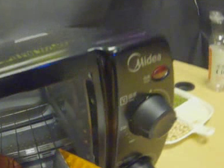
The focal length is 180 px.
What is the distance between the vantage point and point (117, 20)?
0.58 meters

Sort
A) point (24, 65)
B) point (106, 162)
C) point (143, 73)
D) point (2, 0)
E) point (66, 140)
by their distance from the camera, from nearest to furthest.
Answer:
point (24, 65) < point (143, 73) < point (106, 162) < point (66, 140) < point (2, 0)

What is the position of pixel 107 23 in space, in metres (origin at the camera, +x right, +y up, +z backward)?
(-0.001, 0.214, -0.564)

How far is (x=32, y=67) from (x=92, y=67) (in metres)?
0.03

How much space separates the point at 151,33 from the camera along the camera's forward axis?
11.6 centimetres

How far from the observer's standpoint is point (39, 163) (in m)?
0.19

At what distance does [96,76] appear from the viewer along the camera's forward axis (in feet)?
0.35

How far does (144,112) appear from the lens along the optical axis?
0.394ft

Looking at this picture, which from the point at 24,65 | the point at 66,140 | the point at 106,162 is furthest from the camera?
the point at 66,140

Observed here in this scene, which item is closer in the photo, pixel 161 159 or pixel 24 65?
pixel 24 65

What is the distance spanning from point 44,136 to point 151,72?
0.19 metres

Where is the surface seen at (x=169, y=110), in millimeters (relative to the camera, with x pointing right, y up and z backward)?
(43, -20, -122)

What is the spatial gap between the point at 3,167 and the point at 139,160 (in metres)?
0.14

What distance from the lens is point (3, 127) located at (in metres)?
0.26

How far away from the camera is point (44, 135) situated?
0.24 metres

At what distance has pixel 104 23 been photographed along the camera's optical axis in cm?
55.8

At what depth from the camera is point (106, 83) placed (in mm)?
110

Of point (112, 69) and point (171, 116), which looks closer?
point (112, 69)

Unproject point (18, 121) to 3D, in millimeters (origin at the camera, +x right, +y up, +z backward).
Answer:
(-152, -75, -270)

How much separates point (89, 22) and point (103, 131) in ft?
1.55

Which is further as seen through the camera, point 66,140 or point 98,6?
point 98,6

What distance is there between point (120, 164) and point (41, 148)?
0.13 m
